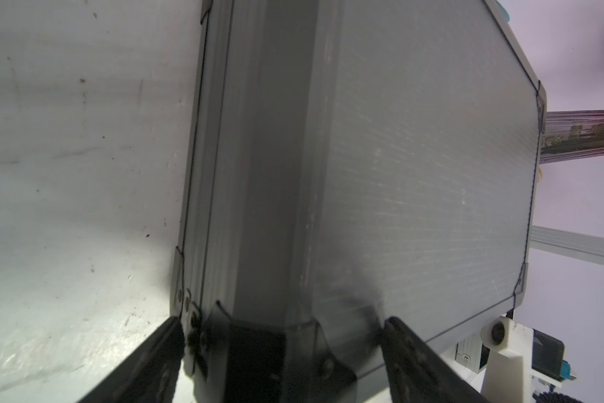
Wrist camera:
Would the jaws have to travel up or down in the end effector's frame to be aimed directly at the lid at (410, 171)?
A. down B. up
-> B
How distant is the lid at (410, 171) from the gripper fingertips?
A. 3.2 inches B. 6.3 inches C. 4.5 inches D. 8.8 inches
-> A
